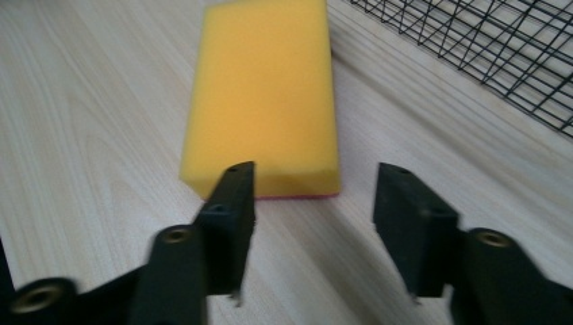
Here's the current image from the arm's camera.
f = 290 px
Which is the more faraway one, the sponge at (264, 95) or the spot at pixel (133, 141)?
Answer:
the spot at pixel (133, 141)
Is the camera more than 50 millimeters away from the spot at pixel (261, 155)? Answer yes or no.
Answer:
yes
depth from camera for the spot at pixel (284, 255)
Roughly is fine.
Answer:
136 millimeters
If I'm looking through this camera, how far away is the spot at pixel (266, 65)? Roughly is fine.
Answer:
142 millimeters
